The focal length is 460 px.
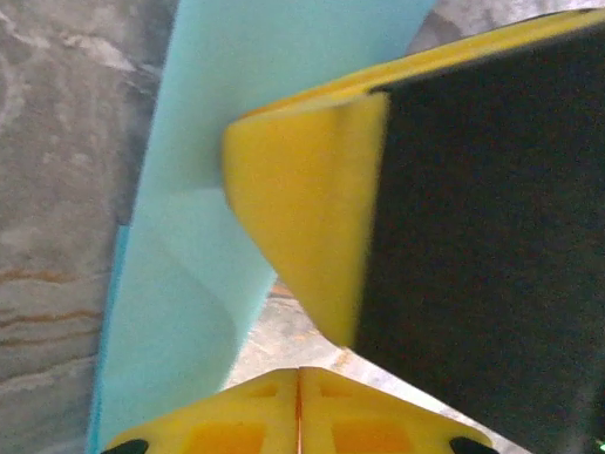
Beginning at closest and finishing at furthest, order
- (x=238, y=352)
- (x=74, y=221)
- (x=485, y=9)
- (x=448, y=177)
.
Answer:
(x=448, y=177)
(x=74, y=221)
(x=238, y=352)
(x=485, y=9)

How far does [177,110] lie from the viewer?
0.080 m

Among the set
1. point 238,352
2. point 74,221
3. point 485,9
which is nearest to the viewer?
point 74,221

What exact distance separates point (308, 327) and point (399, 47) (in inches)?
2.87

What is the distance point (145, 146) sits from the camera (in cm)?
7.8

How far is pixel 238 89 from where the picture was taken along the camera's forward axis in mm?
86

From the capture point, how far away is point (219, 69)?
0.083 m

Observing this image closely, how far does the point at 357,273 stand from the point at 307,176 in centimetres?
1.5

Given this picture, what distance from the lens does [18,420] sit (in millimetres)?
76

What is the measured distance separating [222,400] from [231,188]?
0.036m

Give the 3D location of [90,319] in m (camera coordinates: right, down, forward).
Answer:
(-0.037, 0.016, 0.080)

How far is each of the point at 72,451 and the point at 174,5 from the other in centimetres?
8.2

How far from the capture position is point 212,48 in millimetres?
81

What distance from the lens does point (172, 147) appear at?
0.268ft

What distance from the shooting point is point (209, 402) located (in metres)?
0.074

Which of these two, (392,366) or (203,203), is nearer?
(392,366)

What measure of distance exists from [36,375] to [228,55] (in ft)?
0.213

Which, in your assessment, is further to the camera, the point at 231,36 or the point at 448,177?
the point at 231,36

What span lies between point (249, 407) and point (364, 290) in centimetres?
2.8

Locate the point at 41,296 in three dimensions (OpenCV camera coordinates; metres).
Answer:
(-0.043, 0.011, 0.074)

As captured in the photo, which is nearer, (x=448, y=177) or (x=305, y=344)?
(x=448, y=177)

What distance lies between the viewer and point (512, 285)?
0.166ft

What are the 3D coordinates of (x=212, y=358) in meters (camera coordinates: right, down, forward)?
(-0.020, 0.029, 0.100)
